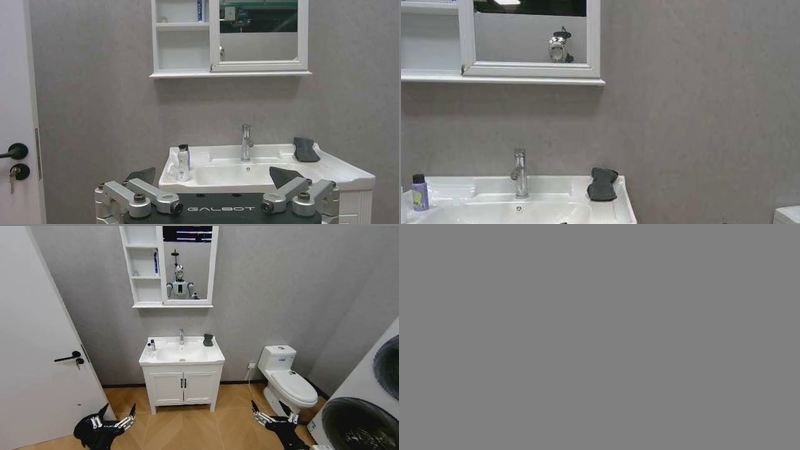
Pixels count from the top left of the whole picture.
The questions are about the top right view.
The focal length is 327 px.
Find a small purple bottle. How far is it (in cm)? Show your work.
Pixel: (420, 192)
Edge pixels: (418, 173), (421, 210)
Span in the image = √((421 - 418)² + (210 - 173)²) = 37 px
Actual span ≈ 12.4 cm
Depth = focal length × actual span / span in the image = 327 × 12.4 / 37 = 109.6 cm
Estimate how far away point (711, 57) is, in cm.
127.7
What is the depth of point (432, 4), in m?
1.086
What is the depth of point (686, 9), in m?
1.237
